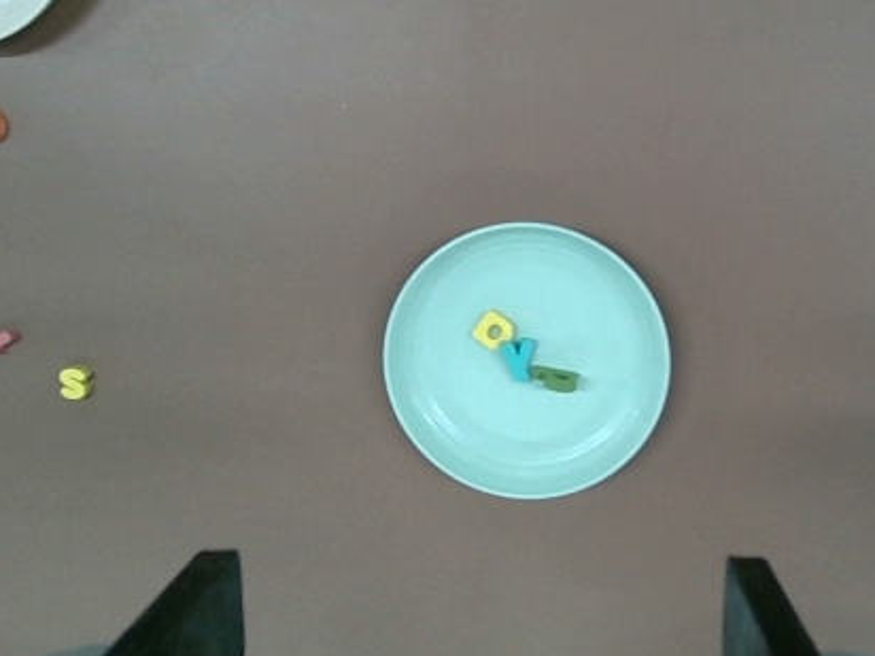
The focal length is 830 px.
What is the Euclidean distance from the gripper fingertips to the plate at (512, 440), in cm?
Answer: 44.4
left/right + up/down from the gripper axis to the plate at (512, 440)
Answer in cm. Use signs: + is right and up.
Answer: [-0.8, -11.2]
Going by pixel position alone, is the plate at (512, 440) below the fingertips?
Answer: no
